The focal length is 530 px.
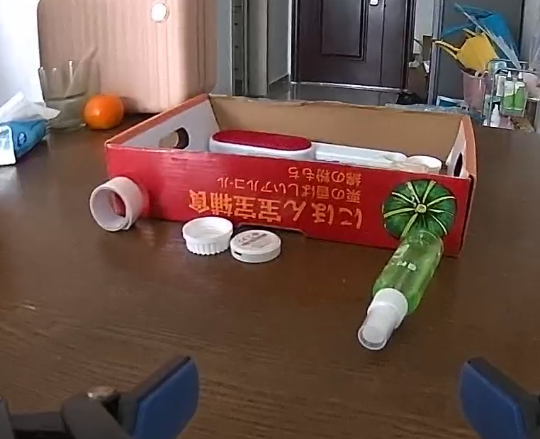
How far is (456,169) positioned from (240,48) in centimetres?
378.4

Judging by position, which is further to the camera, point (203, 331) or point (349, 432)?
point (203, 331)

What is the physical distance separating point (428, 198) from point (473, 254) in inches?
2.68

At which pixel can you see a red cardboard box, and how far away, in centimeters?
(286,206), 43.7 centimeters

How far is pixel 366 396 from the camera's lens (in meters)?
0.273

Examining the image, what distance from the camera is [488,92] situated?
7.354 ft

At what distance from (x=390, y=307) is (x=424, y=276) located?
0.156 feet

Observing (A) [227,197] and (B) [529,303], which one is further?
(A) [227,197]

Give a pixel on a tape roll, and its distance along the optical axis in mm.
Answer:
(115, 206), 476 mm

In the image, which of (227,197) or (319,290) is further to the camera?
(227,197)

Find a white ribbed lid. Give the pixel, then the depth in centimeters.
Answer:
(207, 235), 42.3 centimeters

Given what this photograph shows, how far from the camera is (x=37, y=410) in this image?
0.864 ft

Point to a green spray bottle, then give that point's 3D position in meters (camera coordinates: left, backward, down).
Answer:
(405,281), at (-0.086, -0.329, 0.040)

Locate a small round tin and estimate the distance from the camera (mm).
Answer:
[256, 245], 418 mm

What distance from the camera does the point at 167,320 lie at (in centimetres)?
34.2

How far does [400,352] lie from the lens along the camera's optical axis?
0.999 feet

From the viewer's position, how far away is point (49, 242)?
44.9 cm

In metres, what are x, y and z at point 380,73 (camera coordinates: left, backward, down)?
(-1.045, -4.879, -1.417)

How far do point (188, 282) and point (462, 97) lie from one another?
119.19 inches

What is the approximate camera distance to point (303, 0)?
479.7 cm

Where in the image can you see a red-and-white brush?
(263,144)

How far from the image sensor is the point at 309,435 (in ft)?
0.819

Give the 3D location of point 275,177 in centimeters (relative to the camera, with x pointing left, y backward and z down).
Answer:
(-0.4, -42.7, -3.4)
